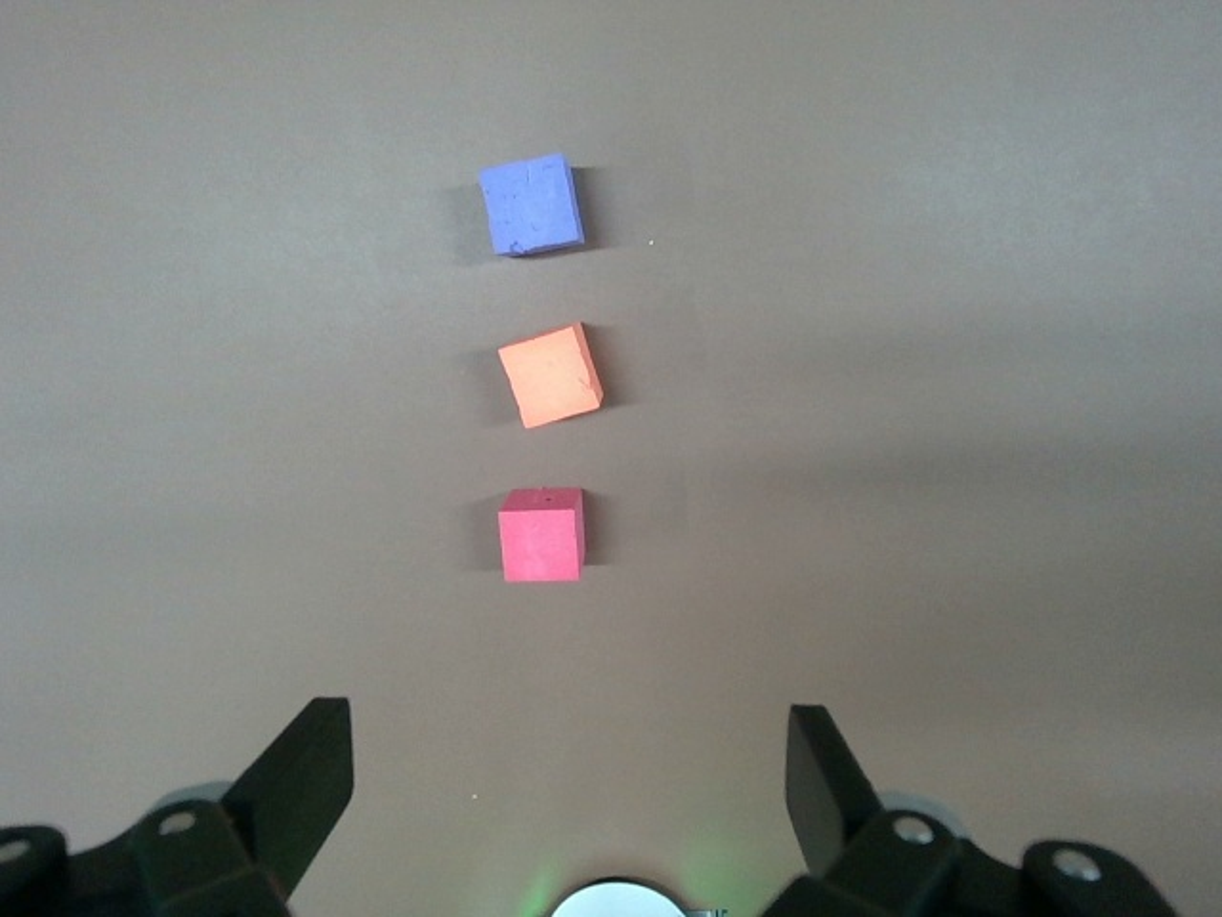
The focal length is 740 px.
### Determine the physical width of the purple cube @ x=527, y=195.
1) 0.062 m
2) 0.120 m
1

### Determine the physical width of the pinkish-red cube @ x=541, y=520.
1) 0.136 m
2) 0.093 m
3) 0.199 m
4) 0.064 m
4

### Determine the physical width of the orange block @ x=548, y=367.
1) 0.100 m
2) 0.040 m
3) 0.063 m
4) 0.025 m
3

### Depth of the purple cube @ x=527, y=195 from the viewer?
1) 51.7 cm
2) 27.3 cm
1

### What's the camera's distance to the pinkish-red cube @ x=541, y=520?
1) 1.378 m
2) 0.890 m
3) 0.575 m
3

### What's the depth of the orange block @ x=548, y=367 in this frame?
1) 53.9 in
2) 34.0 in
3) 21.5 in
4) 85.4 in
3

